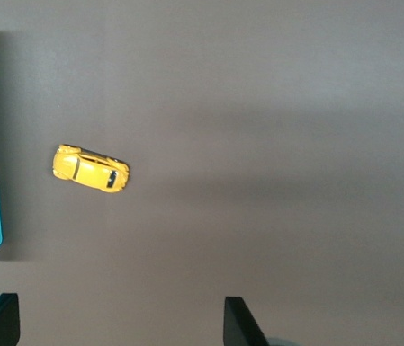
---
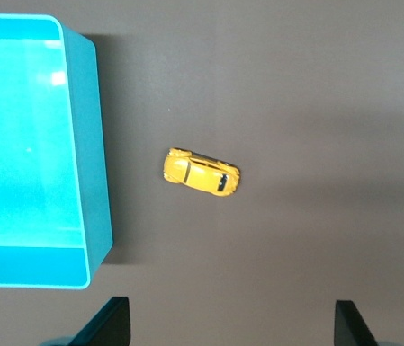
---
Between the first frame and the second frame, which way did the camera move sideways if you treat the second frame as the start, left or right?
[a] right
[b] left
[a] right
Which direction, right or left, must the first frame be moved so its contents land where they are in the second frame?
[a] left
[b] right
[b] right
